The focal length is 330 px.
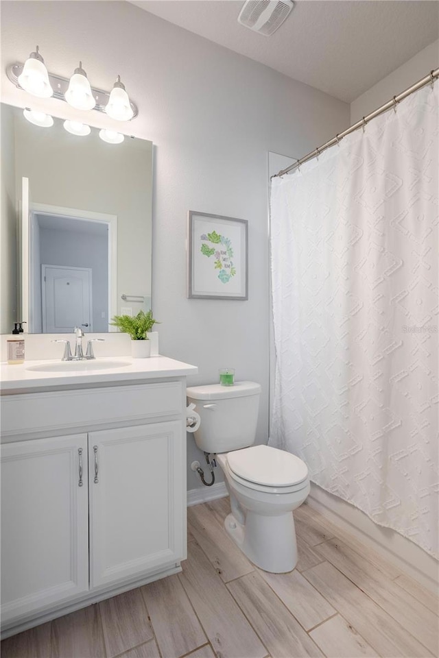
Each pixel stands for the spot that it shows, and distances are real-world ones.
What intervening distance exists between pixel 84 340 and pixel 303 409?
4.10 feet

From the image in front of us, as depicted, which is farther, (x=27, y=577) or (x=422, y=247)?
(x=422, y=247)

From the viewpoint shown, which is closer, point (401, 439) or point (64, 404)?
point (64, 404)

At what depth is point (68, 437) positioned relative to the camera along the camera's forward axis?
3.74 feet

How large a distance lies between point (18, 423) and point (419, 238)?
1.59 m

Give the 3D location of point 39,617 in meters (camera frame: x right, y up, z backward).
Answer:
(-0.63, -1.00, -1.16)

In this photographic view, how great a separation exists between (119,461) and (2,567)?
447mm

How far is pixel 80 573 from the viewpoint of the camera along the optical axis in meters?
1.16

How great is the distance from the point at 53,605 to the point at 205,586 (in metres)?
0.56

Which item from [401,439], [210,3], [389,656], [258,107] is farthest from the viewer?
[258,107]

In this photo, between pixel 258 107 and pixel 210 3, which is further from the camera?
pixel 258 107

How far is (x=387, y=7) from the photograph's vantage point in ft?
5.74

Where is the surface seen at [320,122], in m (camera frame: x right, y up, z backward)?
(0.72, 1.48, -2.38)

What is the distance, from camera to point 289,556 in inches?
56.5

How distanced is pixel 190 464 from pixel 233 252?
1283 millimetres

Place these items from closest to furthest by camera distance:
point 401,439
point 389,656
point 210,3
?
point 389,656, point 401,439, point 210,3

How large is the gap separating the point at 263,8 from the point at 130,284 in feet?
5.04

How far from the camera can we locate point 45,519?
111cm

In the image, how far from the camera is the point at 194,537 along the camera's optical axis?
5.40ft

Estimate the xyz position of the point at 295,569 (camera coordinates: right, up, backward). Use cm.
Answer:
(32, -103, -143)

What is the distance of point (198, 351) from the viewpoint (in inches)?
77.1

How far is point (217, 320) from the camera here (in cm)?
201

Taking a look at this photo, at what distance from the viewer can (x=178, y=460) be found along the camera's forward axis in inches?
52.3
